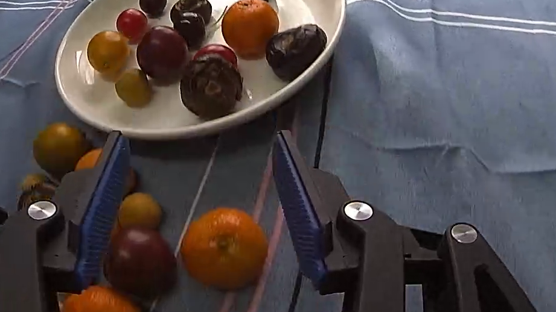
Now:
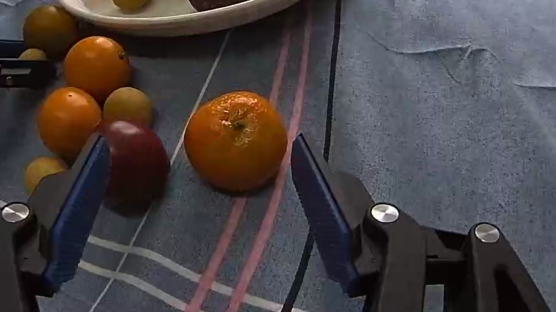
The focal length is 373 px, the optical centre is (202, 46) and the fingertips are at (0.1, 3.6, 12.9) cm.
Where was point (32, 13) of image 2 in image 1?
[41, 134]
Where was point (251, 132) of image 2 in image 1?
[235, 251]
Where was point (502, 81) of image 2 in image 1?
[475, 179]
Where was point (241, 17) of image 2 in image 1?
[231, 124]
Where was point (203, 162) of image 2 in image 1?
[197, 271]
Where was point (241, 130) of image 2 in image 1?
[226, 249]
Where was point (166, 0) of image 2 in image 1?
[166, 90]
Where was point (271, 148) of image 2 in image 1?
[253, 261]
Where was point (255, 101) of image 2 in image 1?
[240, 220]
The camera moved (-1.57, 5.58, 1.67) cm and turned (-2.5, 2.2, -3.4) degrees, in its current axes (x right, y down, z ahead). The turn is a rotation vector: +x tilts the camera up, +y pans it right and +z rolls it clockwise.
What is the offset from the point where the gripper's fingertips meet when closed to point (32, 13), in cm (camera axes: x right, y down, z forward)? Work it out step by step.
In image 1: (41, 134)
Lens distortion: too large to triangulate
Depth ≈ 24.6 cm
Right of the camera ≈ -12.1 cm
Down from the camera ≈ -2.4 cm
From the fingertips = (right, down, depth) − fingertips = (-12.1, -2.4, 24.6) − (0.1, 3.6, 12.9) = (-12.2, -6.0, 11.7) cm
If I closed now, would that point be between the fingertips? no
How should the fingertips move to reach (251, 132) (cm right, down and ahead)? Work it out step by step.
In image 1: (235, 251)
Lens distortion: too large to triangulate
Depth ≈ 14.3 cm
Right of the camera = (x − centre x) × depth ÷ focal length = (251 − 202) × 14.3 ÷ 373 = 1.9 cm
Down from the camera = (y − centre y) × depth ÷ focal length = (132 − 46) × 14.3 ÷ 373 = 3.3 cm
From the fingertips = (right, down, depth) − fingertips = (1.9, 3.3, 14.3) − (0.1, 3.6, 12.9) = (1.8, -0.3, 1.4) cm
If I closed now, would that point be between the fingertips? maybe
